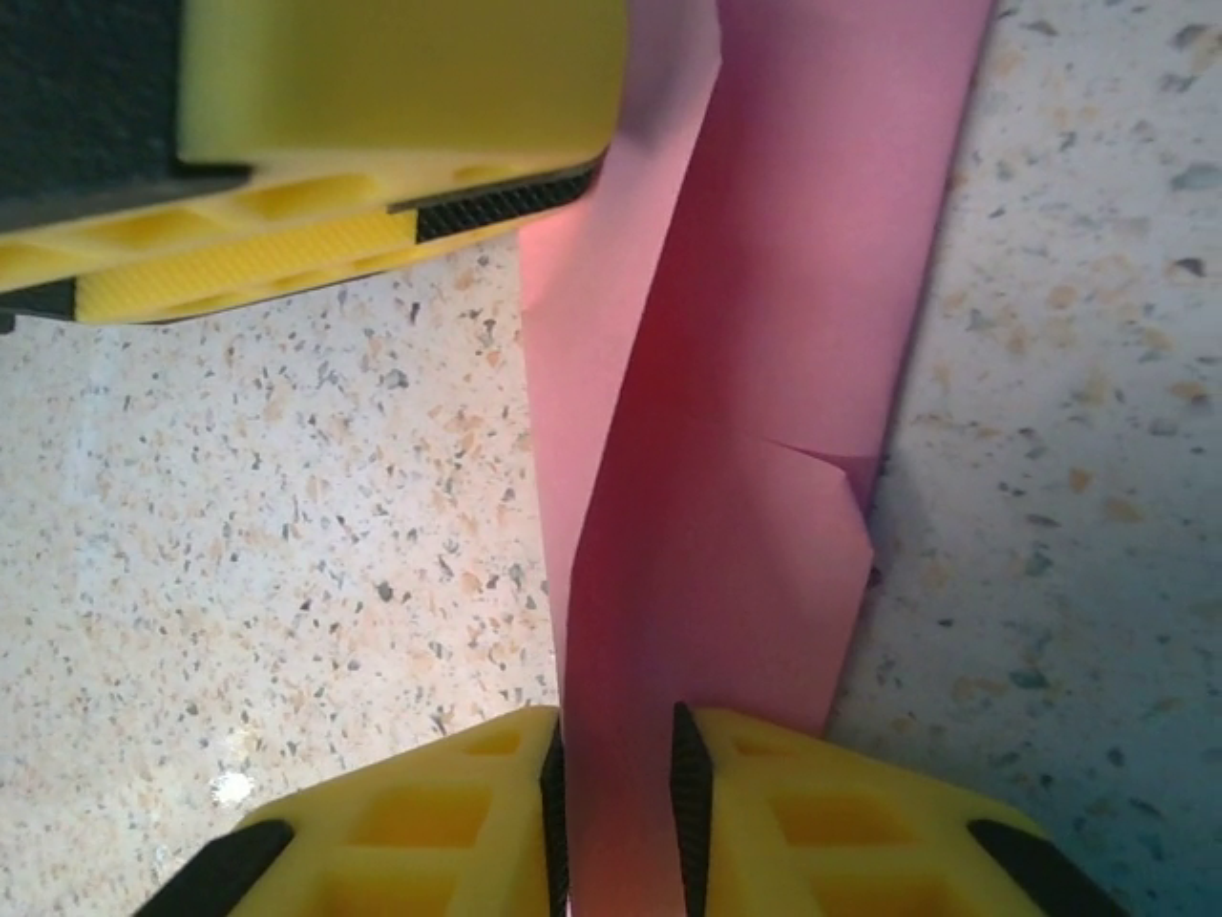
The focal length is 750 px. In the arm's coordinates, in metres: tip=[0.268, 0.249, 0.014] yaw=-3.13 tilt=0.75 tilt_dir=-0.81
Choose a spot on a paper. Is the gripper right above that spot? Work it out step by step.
Paper: pixel (711, 457)
Going straight down, the gripper lands at: (635, 738)
Error right in the image ≈ 0.011 m
Error up in the image ≈ 0.036 m
Image right, in the arm's axes = (cos(yaw), sin(yaw)) = (cos(-3.13), sin(-3.13)) = (-1.000, -0.012)
Image up, in the arm's axes = (-sin(yaw), cos(yaw)) = (0.012, -1.000)
Move = error right × image right + error up × image up = 0.011 × (-1.000, -0.012) + 0.036 × (0.012, -1.000) = (-0.011, -0.036) m
Goal = tip + move = (0.268, 0.249) + (-0.011, -0.036) = (0.257, 0.213) m
Distance to move = √((-0.011)² + (-0.036)²) = 0.038 m
Lined up (within 0.02 m)? 0.038 ≥ 0.02, so no
